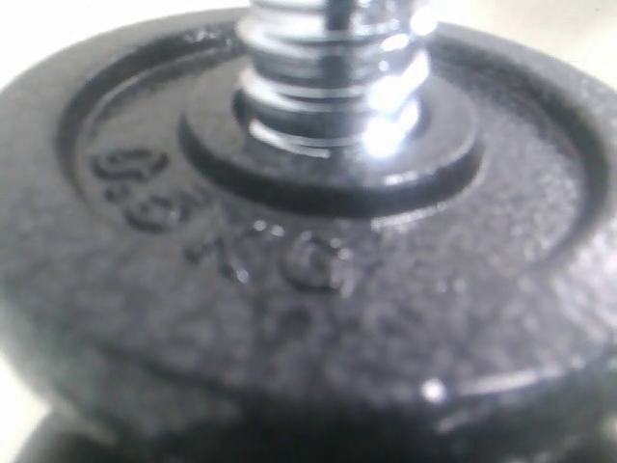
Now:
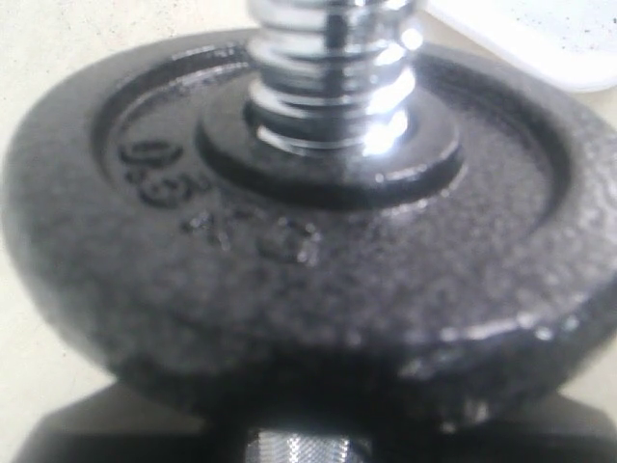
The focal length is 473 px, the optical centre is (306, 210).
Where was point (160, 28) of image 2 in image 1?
out of view
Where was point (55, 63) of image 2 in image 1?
out of view
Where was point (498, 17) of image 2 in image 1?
out of view
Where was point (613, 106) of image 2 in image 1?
out of view
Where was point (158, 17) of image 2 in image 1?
out of view
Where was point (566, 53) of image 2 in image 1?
out of view
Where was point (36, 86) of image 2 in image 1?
out of view
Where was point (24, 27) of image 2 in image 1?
out of view
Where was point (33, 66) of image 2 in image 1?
out of view
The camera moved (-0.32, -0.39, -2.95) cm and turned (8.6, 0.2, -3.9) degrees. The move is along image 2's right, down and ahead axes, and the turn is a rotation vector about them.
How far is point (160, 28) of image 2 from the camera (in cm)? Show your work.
Match in image 1: out of view, so can't triangulate
Estimated depth ≈ 28.8 cm
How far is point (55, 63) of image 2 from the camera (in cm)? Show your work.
Match in image 1: out of view, so can't triangulate
Estimated depth ≈ 29.9 cm
